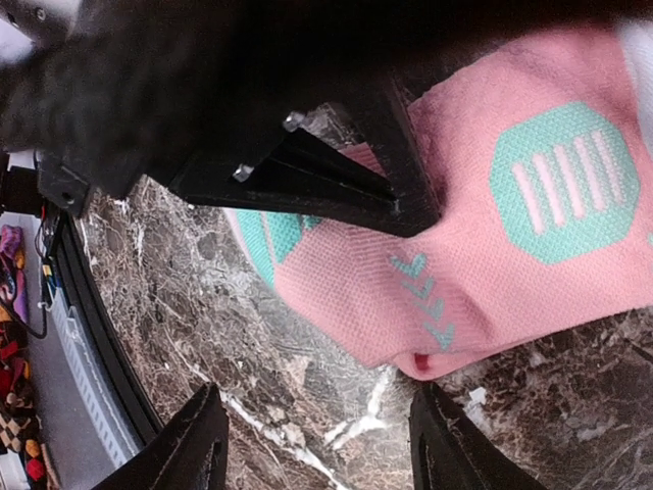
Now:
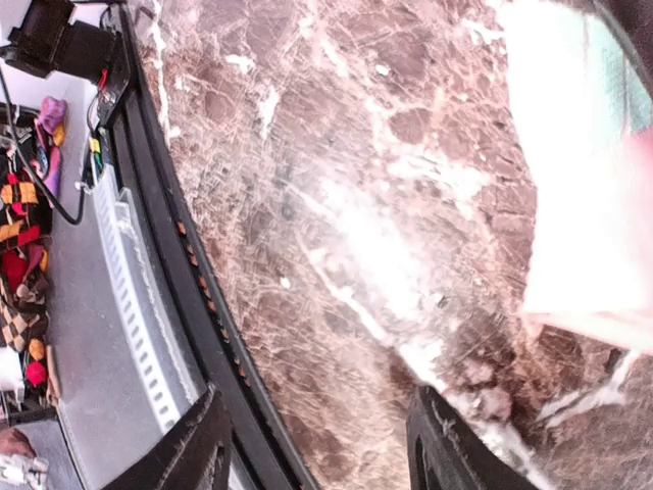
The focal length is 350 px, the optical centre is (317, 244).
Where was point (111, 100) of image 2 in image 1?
[50, 233]
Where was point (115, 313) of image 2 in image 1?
[82, 405]
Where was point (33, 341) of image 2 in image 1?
[28, 441]
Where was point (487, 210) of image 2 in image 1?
[254, 299]
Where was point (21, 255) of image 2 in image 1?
[6, 367]
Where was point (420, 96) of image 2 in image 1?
[211, 223]
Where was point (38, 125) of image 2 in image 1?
[1, 252]
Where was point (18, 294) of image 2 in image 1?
[8, 401]
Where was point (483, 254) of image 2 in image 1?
[257, 330]
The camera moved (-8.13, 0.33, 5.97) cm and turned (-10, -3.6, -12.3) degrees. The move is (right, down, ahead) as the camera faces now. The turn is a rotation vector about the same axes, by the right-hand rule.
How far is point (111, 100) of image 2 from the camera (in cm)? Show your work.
Same point in image 1: (50, 233)
Lens distortion: too large to triangulate
Depth by eye ≈ 29.0 cm
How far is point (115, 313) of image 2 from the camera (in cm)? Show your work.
Same point in image 1: (82, 405)
Lens distortion: too large to triangulate
Depth by eye ≈ 26.3 cm
